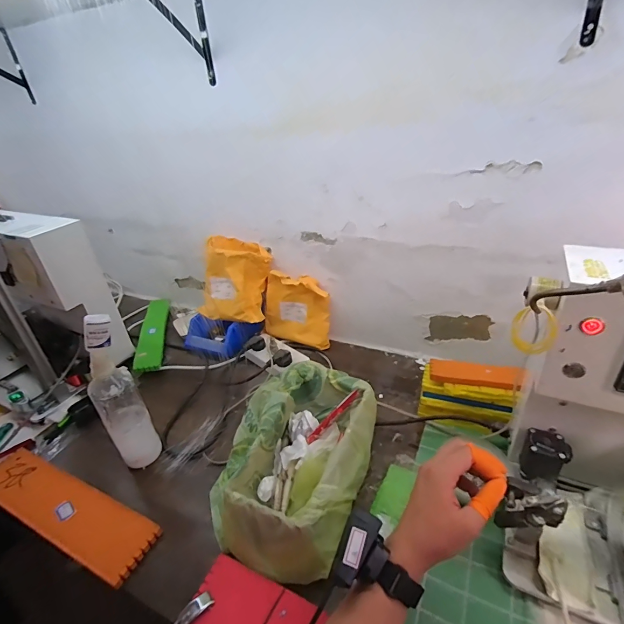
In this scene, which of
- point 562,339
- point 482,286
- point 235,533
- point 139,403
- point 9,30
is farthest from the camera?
point 9,30

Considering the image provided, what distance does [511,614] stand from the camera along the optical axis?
1.338ft

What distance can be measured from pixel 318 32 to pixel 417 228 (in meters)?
0.36

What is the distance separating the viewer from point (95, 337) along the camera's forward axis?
19.63 inches

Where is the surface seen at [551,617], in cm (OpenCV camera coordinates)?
(26.7, 34.0, 40.0)

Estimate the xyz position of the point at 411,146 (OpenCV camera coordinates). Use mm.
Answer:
(165, -276, 597)

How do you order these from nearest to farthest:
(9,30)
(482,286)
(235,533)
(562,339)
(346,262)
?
(562,339), (235,533), (482,286), (346,262), (9,30)

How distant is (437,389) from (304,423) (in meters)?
0.23

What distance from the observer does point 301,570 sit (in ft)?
1.46

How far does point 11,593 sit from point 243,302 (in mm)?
857

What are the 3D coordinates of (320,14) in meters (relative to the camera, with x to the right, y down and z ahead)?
(0.014, -0.463, 0.558)

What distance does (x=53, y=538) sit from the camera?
0.50m

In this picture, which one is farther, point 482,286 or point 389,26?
point 482,286

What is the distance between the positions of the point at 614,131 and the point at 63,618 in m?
1.60

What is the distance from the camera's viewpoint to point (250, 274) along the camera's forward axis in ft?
2.75

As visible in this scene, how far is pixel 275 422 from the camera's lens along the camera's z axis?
21.77 inches

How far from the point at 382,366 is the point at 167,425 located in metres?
0.45

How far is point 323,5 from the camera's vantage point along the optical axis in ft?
1.81

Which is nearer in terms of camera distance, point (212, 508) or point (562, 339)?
point (562, 339)

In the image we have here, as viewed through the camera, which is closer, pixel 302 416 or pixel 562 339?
pixel 562 339

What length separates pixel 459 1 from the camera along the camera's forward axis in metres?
0.48

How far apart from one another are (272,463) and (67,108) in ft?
3.51

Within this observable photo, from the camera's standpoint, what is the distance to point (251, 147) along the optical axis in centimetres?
74.5
